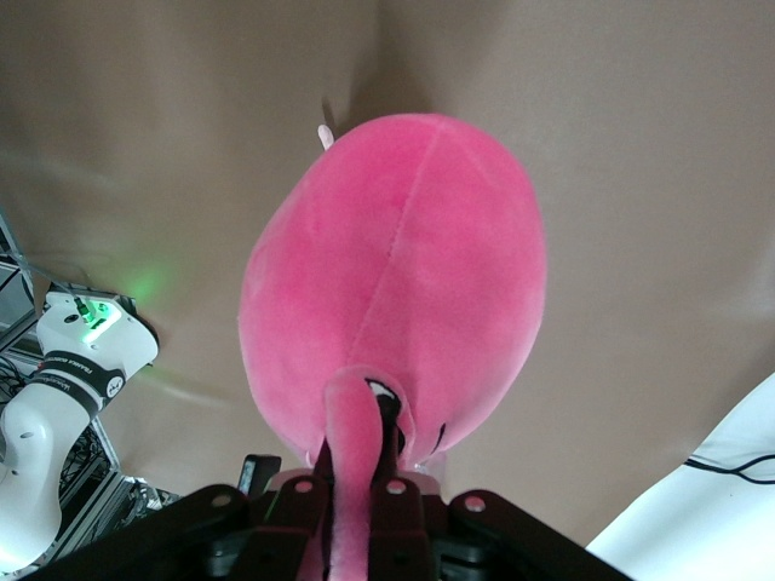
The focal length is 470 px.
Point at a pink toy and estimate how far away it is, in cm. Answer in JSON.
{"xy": [396, 272], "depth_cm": 17.2}
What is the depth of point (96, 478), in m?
1.42
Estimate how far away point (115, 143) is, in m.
0.62
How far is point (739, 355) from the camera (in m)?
0.62
